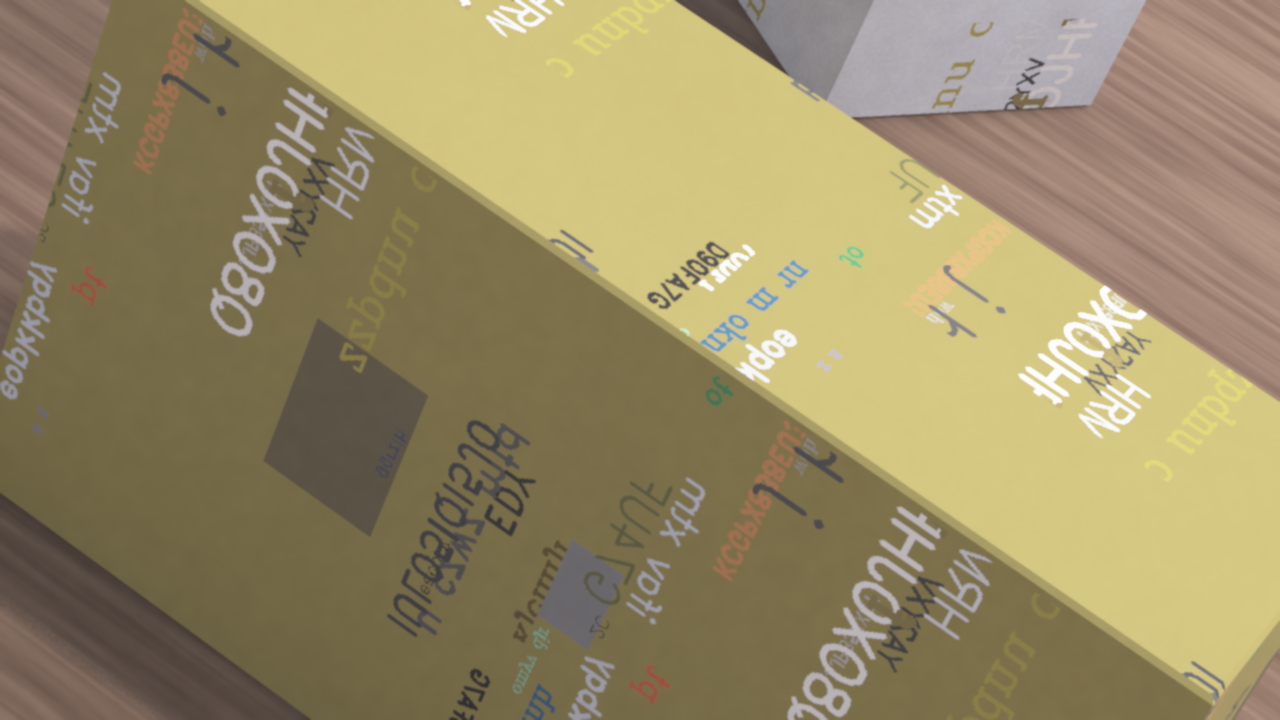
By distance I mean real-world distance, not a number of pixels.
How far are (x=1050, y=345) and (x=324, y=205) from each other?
104 millimetres

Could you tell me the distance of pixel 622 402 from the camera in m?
0.53

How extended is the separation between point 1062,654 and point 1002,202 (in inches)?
9.82

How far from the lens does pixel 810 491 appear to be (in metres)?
0.52

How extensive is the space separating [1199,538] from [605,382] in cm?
8.3

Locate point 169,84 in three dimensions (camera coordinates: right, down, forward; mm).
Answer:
(-66, -39, 551)

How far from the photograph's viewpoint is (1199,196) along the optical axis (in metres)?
0.78

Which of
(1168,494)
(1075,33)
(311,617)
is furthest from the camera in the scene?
(1075,33)

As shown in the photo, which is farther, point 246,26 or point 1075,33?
point 1075,33

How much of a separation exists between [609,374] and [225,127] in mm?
66

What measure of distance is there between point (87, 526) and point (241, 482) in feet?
0.11

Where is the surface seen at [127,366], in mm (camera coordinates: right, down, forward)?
(-76, 1, 580)

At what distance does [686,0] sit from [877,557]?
0.26 m

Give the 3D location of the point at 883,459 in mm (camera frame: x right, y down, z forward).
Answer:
(32, 13, 519)

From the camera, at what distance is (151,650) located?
1.949 feet

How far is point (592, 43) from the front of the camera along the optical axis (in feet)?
1.85

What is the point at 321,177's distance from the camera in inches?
21.41

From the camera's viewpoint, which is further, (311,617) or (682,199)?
(311,617)

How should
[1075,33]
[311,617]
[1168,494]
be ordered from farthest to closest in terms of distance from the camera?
[1075,33], [311,617], [1168,494]

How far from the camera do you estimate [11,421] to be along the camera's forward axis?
0.60 m

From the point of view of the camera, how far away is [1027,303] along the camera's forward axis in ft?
1.82

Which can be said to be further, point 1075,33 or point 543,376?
point 1075,33

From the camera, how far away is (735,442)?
1.729 ft
